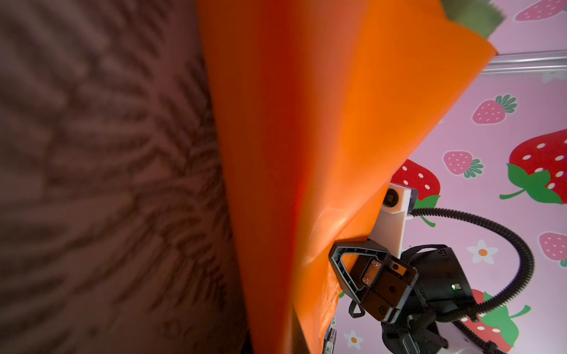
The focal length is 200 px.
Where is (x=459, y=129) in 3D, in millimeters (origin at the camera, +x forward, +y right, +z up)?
(580, 543, 154)

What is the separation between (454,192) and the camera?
1.910 ft

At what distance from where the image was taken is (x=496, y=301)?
0.727 ft

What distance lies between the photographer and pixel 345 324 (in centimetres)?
70.9

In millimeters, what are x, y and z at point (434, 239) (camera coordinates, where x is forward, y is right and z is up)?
(600, 486, -153)

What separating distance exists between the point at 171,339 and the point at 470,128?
31.85 inches

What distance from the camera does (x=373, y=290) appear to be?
0.738ft

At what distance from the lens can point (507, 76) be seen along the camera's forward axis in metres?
0.54

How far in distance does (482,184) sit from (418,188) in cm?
15.1

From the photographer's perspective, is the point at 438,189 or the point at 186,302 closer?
the point at 186,302

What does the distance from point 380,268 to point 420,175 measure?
52.9cm

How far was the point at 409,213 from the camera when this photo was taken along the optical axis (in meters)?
0.25

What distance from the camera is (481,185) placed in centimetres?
55.8

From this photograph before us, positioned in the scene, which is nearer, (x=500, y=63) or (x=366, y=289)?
(x=366, y=289)

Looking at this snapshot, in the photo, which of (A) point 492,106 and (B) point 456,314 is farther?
(A) point 492,106

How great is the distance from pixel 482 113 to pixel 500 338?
1.906 ft

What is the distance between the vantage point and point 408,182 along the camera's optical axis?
2.071 ft

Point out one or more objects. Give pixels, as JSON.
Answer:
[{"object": "orange paper", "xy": [306, 122]}]
